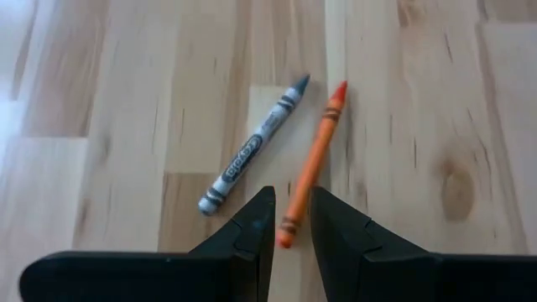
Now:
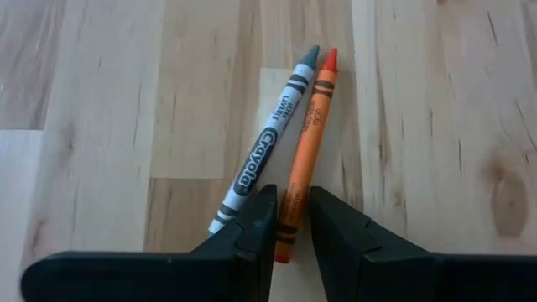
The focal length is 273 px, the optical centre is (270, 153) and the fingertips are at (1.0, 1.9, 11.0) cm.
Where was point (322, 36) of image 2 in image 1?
[300, 60]
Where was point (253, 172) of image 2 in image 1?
[239, 166]
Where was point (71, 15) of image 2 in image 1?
[108, 49]
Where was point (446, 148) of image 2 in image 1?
[403, 149]
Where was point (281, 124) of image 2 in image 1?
[267, 133]
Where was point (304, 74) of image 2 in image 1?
[292, 96]
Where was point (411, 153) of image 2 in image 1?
[372, 154]
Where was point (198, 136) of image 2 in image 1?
[200, 140]
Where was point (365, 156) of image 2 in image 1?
[333, 155]
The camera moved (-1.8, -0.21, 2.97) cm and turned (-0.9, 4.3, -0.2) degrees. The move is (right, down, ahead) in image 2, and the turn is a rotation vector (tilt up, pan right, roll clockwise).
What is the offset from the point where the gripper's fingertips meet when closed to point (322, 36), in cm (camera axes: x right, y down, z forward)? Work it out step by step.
Same point in image 1: (300, 60)
Lens distortion: small
Corrected for the turn = (300, 60) rotated by (0.9, -4.3, 0.2) degrees = (280, 56)
Parallax in x = 280 - 322 = -42 px
Pixels from centre = 280 - 270 = 10 px
Depth = (focal length * move right - pixels from centre * move ahead) / parallax = (273 * (-1.8) - 10 * 2.97) / (-42) = (-491.4 - 29.7) / (-42) = -521.1 / (-42) = 12.4 cm
Right of the camera = (x - centre x) * depth / focal length = (322 - 270) * 12.4 / 273 = 2.4 cm
Down from the camera = (y - centre y) * depth / focal length = (36 - 153) * 12.4 / 273 = -5.3 cm
Offset = (right, down, depth) - fingertips = (2.4, -5.3, 12.4) - (1.0, 1.9, 11.0) = (1.4, -7.2, 1.4) cm
Would closing now pinch that exact spot? no
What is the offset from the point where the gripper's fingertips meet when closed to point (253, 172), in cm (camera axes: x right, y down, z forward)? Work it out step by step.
Same point in image 1: (239, 166)
Lens distortion: small
Corrected for the turn = (239, 166) rotated by (0.9, -4.3, 0.2) degrees = (218, 162)
Parallax in x = 218 - 253 = -35 px
Pixels from centre = 218 - 270 = -52 px
Depth = (focal length * move right - pixels from centre * move ahead) / parallax = (273 * (-1.8) - (-52) * 2.97) / (-35) = (-491.4 - (-154.44)) / (-35) = -336.96 / (-35) = 9.6 cm
Right of the camera = (x - centre x) * depth / focal length = (253 - 270) * 9.6 / 273 = -0.6 cm
Down from the camera = (y - centre y) * depth / focal length = (172 - 153) * 9.6 / 273 = 0.7 cm
Offset = (right, down, depth) - fingertips = (-0.6, 0.7, 9.6) - (1.0, 1.9, 11.0) = (-1.6, -1.2, -1.4) cm
Would closing now pinch that exact spot? maybe
